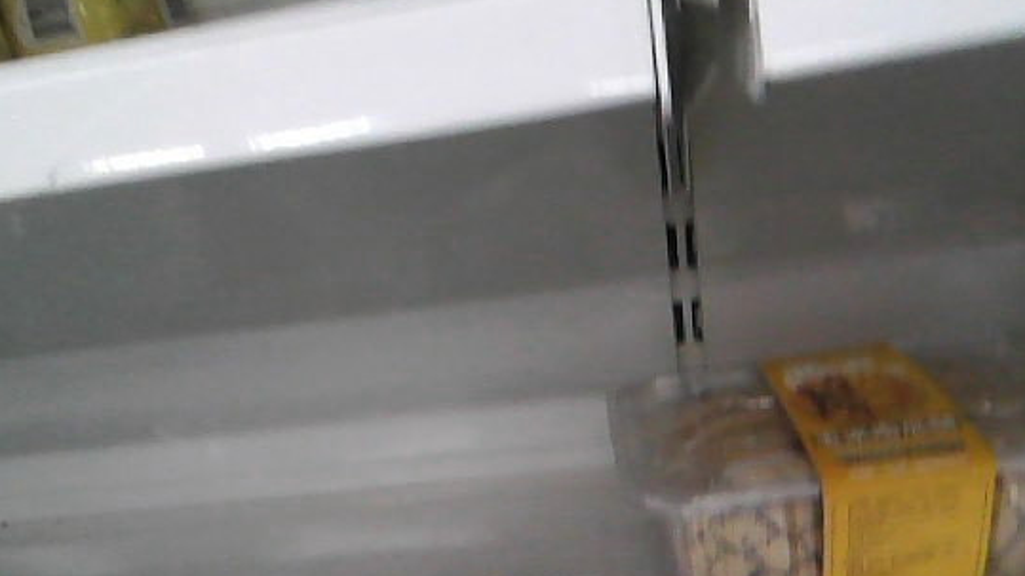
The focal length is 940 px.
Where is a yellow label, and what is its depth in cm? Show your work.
Position in the image: (858, 487)
Endpoints: (822, 496), (995, 457)
Span in the image = √((995 - 822)² + (496 - 457)²) = 177 px
Actual span ≈ 7.3 cm
Distance from the camera = focal length · actual span / span in the image = 940 · 7.3 / 177 = 38.8 cm
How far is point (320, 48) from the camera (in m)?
0.23
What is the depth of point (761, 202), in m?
0.57
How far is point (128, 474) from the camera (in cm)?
70.8
